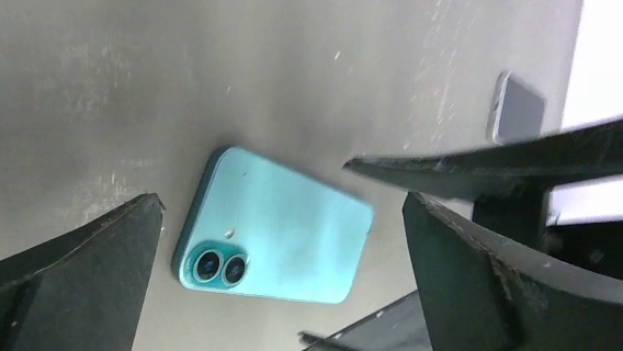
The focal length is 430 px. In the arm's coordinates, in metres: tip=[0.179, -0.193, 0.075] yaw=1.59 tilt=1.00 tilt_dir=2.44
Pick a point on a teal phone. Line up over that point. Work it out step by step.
Teal phone: pixel (270, 233)
Spot straight below the gripper: (180, 173)
Gap right in the picture ≈ 0.051 m
Gap up in the picture ≈ -0.042 m
Picture right, in the arm's axes = (cos(yaw), sin(yaw)) = (cos(1.59), sin(1.59)) = (-0.019, 1.000)
Picture up, in the arm's axes = (-sin(yaw), cos(yaw)) = (-1.000, -0.019)
Move = gap right * picture right + gap up * picture up = 0.051 * (-0.019, 1.000) + (-0.042) * (-1.000, -0.019) = (0.041, 0.052) m
New position = tip + move = (0.179, -0.193) + (0.041, 0.052) = (0.220, -0.141) m
Distance to move = sqrt(0.041^2 + 0.052^2) = 0.066 m
Lined up before the move (within 0.02 m)? 0.066 >= 0.02, so no
